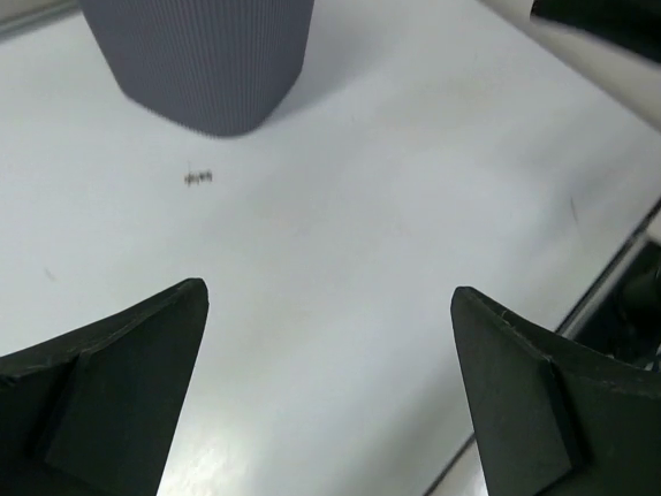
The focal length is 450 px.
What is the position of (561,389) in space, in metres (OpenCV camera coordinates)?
(0.038, 0.023, 0.073)

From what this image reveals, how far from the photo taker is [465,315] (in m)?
0.131

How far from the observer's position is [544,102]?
632mm

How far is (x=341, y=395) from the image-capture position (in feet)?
1.375

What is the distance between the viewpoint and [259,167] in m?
0.523

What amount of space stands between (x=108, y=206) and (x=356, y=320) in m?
0.284

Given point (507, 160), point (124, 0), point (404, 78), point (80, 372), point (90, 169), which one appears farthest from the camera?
point (404, 78)

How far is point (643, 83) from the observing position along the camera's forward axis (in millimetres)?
624

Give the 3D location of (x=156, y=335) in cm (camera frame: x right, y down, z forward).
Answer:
(-4.3, 2.2, 11.3)

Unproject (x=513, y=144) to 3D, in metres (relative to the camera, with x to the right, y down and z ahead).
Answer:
(0.242, -0.137, 0.588)

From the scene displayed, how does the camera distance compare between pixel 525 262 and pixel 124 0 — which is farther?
pixel 525 262

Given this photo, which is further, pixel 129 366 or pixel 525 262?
pixel 525 262

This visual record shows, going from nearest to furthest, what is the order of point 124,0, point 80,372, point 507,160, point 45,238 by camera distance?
point 80,372 → point 124,0 → point 45,238 → point 507,160

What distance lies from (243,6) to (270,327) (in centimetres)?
28.6

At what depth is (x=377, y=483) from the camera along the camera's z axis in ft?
1.276

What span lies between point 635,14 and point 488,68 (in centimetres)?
45.7

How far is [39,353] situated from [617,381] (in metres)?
0.100

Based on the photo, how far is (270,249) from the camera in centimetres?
47.8

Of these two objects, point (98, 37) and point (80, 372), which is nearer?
point (80, 372)

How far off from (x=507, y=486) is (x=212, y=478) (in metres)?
0.340

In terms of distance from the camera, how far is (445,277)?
0.487m

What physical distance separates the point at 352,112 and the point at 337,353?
312mm

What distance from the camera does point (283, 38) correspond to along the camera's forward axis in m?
0.461
